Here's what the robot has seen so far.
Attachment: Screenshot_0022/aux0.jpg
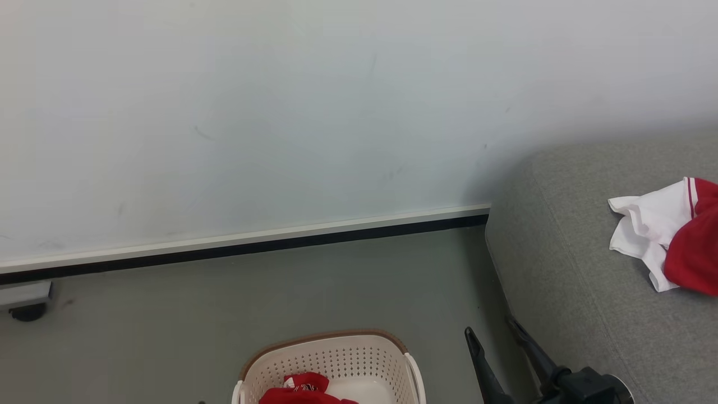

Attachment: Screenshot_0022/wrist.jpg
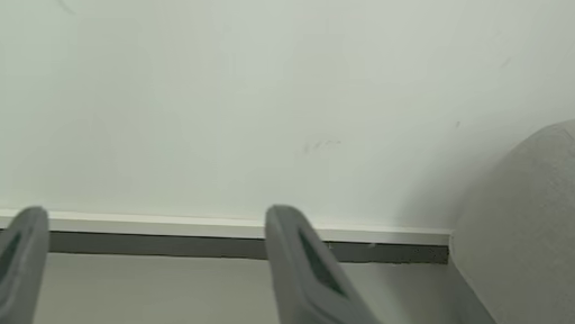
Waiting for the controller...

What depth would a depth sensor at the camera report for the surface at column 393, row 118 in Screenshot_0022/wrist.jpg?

78.8 cm.

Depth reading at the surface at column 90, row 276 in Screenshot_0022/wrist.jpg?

70.0 cm.

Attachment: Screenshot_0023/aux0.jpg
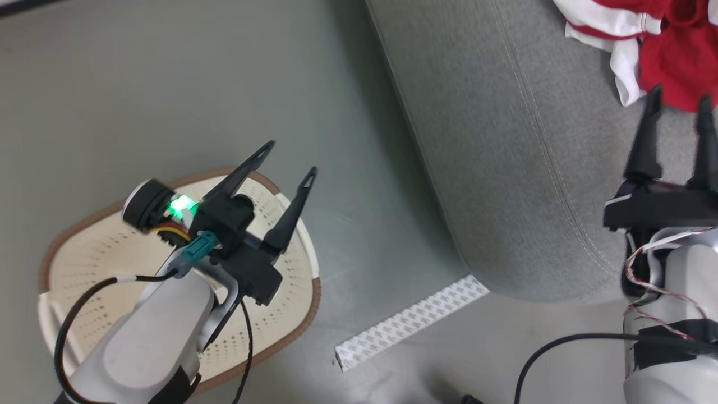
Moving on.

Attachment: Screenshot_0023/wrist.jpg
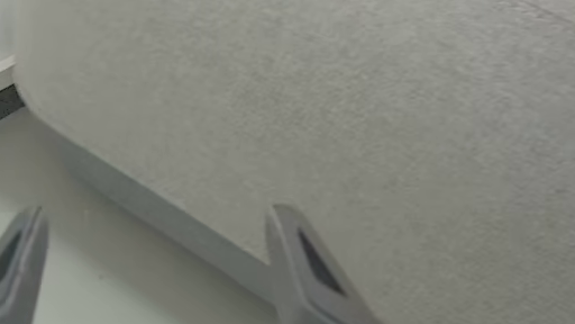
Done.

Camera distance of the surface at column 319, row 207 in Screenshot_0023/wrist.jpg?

34.7 cm.

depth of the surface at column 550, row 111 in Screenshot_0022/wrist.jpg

87.1 cm.

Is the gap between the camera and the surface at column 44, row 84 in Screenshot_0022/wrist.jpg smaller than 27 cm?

No.

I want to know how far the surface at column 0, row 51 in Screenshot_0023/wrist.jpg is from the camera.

51.1 cm.

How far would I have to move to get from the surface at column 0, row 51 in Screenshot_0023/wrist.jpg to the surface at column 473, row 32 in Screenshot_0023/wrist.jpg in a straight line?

43.0 cm.

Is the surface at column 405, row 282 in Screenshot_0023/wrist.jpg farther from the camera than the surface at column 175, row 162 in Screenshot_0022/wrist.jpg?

No.

